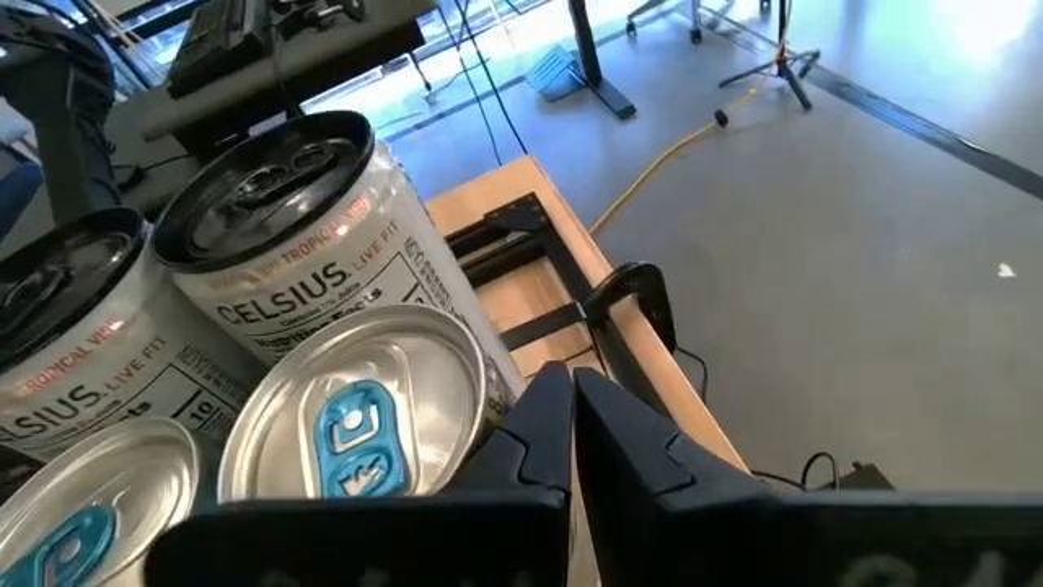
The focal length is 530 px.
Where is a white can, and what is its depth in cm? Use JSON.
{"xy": [299, 238], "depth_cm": 10.0}
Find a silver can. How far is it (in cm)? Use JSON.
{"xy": [127, 481], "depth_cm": 10.1}
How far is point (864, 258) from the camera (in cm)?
140.2
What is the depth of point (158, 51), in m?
2.534
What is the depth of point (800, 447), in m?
1.134
